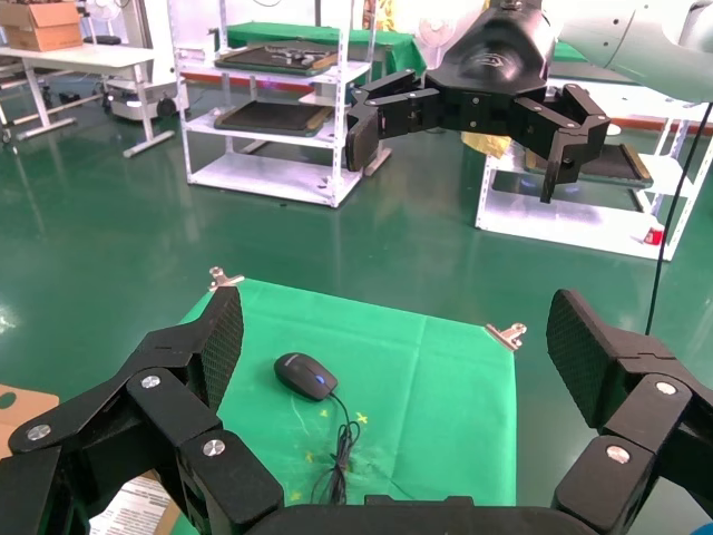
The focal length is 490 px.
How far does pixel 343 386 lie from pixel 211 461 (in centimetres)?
69.7

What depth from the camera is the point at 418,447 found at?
67.1 centimetres

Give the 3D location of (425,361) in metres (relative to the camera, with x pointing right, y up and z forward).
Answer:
(0.116, -0.160, 0.817)

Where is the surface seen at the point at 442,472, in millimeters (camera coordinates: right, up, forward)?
(115, -273, 638)

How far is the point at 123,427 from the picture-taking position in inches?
3.96

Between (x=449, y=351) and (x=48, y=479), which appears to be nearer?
(x=48, y=479)

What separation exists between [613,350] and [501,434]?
635mm

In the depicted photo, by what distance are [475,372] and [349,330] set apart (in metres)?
0.233

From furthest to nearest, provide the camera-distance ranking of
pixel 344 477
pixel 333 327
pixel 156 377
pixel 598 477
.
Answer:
pixel 333 327 → pixel 344 477 → pixel 156 377 → pixel 598 477

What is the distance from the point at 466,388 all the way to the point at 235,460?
0.730 meters

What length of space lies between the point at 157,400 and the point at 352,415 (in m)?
0.646

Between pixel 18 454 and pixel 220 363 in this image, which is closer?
pixel 18 454

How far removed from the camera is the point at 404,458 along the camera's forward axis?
654mm

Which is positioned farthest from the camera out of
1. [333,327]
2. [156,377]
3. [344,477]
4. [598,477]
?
[333,327]

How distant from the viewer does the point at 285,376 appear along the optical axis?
75.8cm

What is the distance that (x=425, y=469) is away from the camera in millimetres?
642

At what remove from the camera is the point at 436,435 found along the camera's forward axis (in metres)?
0.689

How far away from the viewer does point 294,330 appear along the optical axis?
2.866 ft

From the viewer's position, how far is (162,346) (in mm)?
123

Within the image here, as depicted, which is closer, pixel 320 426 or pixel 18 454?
pixel 18 454

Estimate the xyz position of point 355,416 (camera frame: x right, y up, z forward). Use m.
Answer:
(0.000, -0.221, 0.716)

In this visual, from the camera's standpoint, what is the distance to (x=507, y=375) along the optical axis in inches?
31.34

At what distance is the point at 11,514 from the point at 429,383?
0.735 meters
